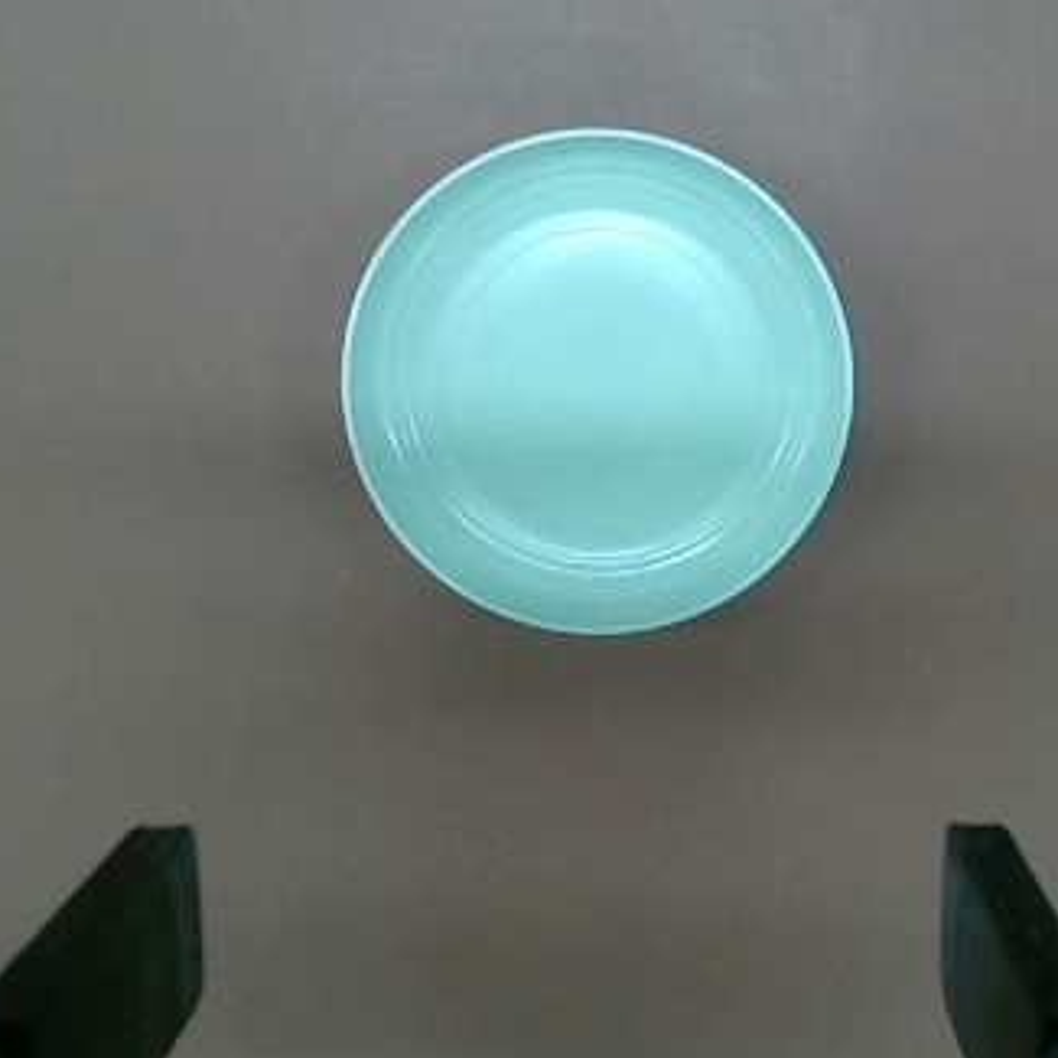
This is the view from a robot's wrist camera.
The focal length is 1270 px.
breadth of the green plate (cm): 19.7
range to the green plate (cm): 50.7
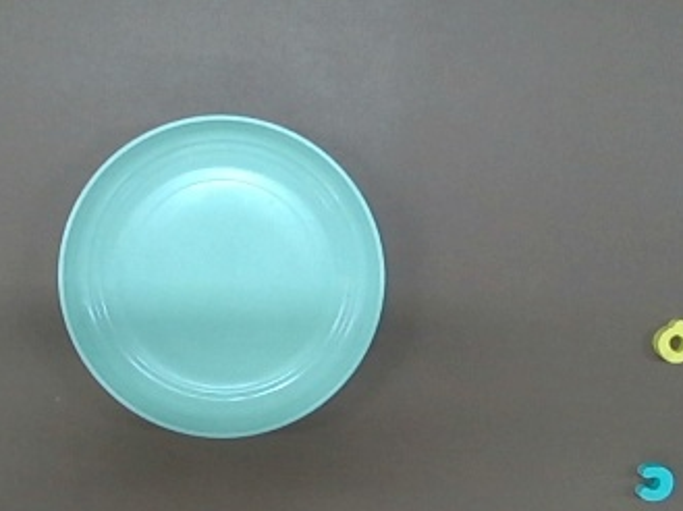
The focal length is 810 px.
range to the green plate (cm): 50.7
